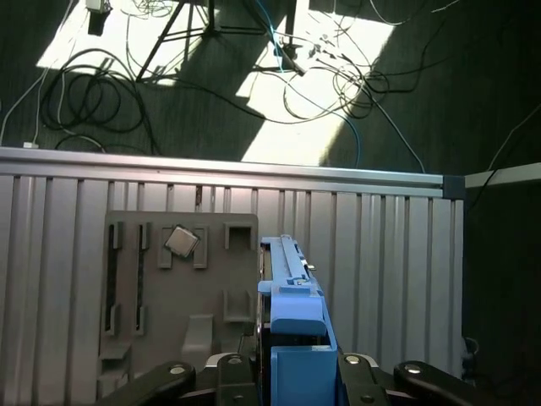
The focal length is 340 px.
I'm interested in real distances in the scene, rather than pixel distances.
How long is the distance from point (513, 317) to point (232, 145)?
1462 millimetres

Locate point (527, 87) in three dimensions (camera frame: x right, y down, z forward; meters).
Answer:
(1.187, -0.555, 1.530)

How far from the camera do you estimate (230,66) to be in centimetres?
133.5

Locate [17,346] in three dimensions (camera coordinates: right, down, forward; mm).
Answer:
(-331, 181, 432)

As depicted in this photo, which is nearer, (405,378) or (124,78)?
(405,378)

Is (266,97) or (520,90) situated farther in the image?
(520,90)

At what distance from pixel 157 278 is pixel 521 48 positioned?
189.4cm

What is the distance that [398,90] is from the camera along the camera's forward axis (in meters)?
1.434

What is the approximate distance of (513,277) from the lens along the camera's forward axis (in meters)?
1.497

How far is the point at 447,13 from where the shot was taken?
147.4 centimetres

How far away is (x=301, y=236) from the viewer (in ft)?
1.620

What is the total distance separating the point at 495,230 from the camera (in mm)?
1491

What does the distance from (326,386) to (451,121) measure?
5.349 ft

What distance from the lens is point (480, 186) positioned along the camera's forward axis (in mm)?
1250

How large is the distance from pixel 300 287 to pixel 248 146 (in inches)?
49.22

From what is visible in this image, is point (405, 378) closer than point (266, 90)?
Yes

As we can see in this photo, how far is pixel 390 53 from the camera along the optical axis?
143.3 centimetres

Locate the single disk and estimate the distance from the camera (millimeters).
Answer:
(292, 339), 113 millimeters
